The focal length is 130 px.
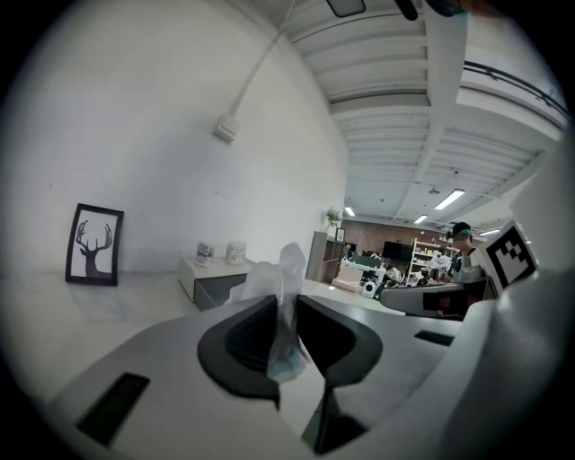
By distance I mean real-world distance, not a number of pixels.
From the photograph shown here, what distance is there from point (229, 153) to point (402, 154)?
2.490 metres

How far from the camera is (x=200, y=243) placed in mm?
348

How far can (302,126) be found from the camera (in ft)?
2.782

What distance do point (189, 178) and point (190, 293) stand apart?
364mm

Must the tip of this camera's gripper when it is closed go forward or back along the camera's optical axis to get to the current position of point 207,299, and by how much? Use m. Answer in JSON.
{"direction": "forward", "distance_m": 0.131}

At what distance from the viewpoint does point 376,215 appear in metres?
3.719

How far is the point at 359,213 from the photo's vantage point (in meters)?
3.811

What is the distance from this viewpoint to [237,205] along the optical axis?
567mm

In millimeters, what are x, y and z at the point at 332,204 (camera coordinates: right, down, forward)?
(542, -304, 1524)

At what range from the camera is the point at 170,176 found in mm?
339

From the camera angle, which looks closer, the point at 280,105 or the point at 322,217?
the point at 280,105

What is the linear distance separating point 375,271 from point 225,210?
138.15 inches

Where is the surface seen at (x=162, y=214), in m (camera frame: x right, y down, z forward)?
(-0.390, -0.051, 0.338)

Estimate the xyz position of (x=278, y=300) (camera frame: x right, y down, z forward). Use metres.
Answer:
(-0.006, 0.055, 0.098)

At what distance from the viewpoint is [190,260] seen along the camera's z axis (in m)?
0.365

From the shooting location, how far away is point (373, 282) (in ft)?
8.676

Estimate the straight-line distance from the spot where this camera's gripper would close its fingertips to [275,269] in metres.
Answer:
0.026

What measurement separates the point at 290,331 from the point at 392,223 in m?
4.805

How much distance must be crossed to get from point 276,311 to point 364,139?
237.6cm

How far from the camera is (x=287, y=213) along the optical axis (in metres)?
0.859

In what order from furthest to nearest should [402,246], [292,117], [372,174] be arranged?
[402,246], [372,174], [292,117]

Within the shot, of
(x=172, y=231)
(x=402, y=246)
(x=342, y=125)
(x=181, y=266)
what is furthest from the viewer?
(x=402, y=246)

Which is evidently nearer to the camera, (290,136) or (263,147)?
(263,147)

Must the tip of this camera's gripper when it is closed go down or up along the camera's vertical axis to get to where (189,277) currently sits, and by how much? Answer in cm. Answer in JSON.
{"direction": "down", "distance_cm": 6.8}

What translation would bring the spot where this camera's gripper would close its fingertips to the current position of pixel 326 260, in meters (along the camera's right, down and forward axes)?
(0.377, 0.241, 1.146)

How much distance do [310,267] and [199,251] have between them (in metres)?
0.999

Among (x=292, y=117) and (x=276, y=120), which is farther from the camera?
(x=292, y=117)
